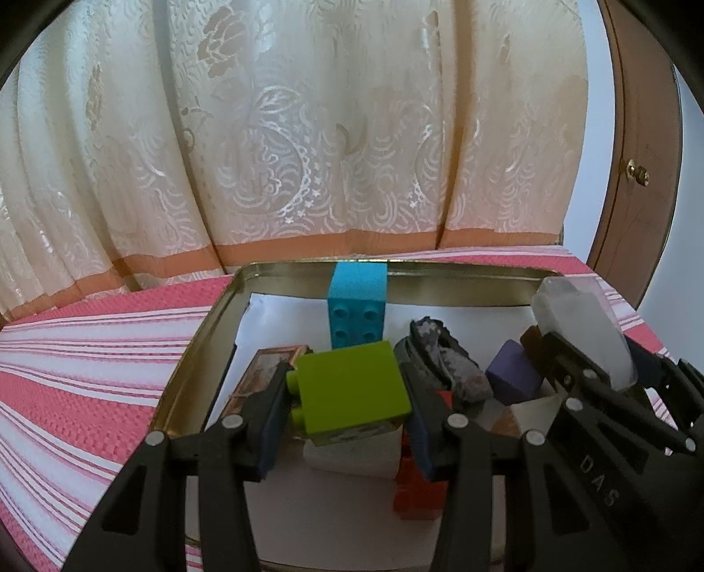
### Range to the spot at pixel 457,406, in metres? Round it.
The spot at pixel 457,406 appears at a camera distance of 0.13 m.

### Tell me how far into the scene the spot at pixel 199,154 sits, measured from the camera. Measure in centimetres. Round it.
Seen from the camera, the spot at pixel 199,154 lies at a depth of 22 cm.

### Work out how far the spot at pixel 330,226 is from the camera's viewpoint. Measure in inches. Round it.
The distance between the lens and the spot at pixel 330,226 is 11 in.

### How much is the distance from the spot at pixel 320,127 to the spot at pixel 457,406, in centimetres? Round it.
The 3D distance between the spot at pixel 320,127 and the spot at pixel 457,406 comes to 25 cm.

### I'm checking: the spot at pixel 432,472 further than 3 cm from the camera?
yes

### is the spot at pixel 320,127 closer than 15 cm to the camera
no

